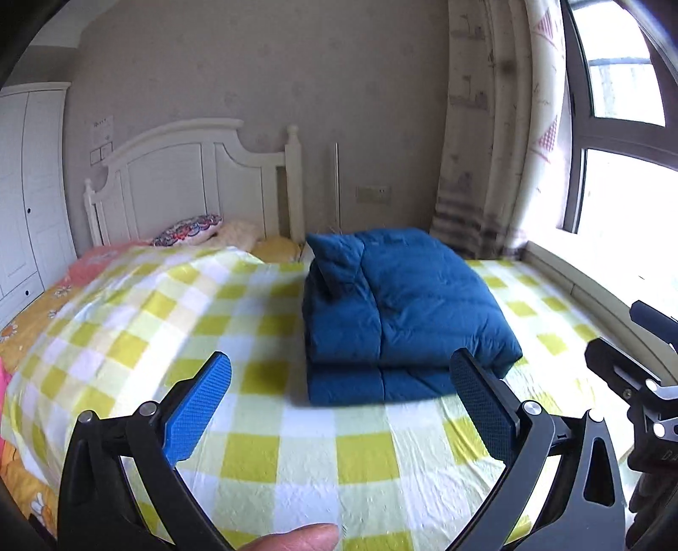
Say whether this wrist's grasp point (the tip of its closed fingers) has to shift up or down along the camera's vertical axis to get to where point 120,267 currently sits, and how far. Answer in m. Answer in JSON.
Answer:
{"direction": "up", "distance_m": 0.067}

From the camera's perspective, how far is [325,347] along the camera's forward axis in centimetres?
23.8

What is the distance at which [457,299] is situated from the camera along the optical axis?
27.7 cm

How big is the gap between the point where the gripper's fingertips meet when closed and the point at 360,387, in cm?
15.1

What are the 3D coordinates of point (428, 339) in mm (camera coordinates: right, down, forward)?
(85, 57, 242)

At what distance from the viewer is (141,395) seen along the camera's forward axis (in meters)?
0.230

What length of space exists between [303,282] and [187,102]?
1.243 m

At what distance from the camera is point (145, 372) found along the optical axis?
258mm

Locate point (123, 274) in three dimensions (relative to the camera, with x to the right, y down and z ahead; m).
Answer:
(-0.475, -0.014, 0.426)

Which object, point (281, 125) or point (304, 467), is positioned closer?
point (304, 467)

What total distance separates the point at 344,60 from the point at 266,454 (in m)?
1.416

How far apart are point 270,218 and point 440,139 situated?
3.093 feet

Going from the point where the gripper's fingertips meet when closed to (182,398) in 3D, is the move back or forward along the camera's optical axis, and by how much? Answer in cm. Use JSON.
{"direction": "back", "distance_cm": 6.0}

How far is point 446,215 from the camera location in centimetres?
99.9

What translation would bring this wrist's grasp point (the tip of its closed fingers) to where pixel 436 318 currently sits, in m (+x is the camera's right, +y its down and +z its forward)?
(0.096, 0.003, 0.121)

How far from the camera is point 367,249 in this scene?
1.209ft

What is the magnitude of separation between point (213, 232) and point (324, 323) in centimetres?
95.9

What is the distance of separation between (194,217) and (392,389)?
1.197m

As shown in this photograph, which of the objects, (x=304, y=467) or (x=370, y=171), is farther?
(x=370, y=171)

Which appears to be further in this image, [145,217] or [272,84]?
[145,217]

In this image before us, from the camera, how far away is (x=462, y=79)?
0.763 meters

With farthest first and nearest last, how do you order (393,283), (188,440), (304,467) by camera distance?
(393,283)
(304,467)
(188,440)

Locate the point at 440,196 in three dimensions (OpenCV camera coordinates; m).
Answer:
(0.418, -0.357, 1.018)

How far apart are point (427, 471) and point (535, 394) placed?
0.185 meters

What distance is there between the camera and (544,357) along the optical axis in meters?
0.304

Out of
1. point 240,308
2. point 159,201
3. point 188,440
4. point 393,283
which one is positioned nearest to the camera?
point 188,440

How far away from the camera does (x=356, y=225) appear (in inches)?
51.16
